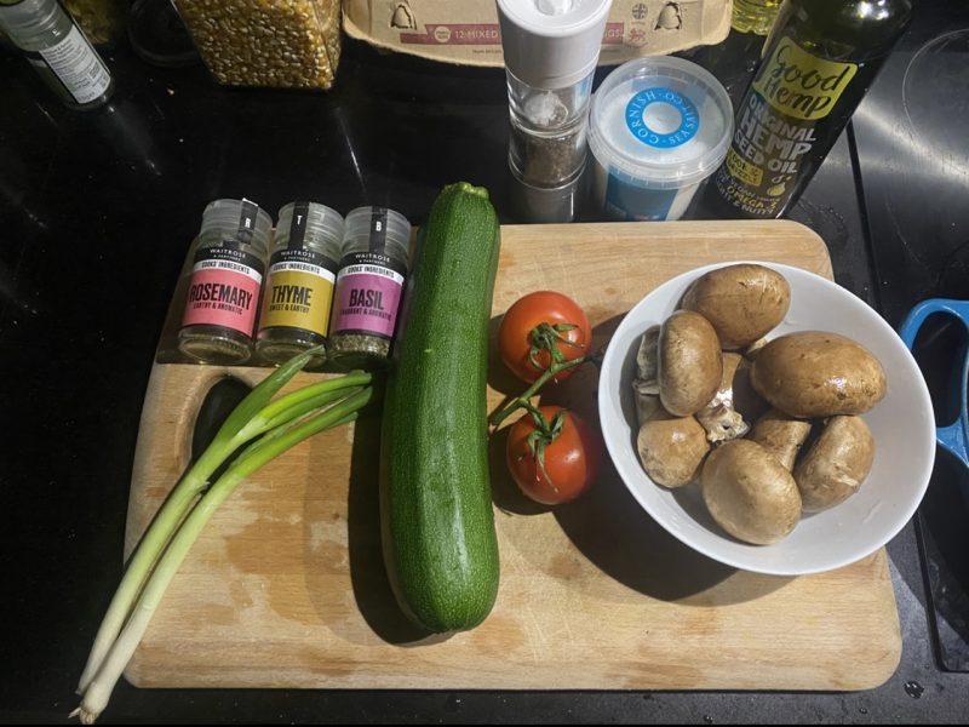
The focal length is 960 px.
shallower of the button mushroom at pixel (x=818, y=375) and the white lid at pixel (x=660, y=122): The button mushroom
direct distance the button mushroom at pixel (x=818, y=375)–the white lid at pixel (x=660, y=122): 17.7 centimetres
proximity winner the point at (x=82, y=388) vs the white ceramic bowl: The white ceramic bowl
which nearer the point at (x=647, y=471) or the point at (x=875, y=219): The point at (x=647, y=471)
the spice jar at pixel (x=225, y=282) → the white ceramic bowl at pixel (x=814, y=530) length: 34.6 centimetres
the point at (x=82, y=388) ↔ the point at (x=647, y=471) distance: 35.8 centimetres
